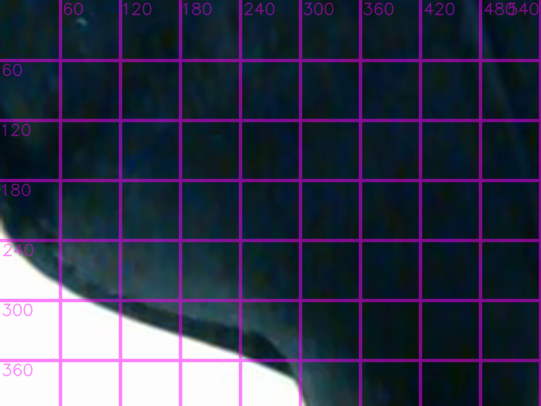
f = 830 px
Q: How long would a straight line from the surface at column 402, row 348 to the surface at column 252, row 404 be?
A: 0.380 m
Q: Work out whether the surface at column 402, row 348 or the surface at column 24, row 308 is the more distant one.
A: the surface at column 24, row 308
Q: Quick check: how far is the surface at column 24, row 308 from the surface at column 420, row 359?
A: 0.458 m
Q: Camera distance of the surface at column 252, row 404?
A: 0.448 m
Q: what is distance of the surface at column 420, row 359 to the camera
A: 0.079 m
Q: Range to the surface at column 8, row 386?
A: 0.537 m
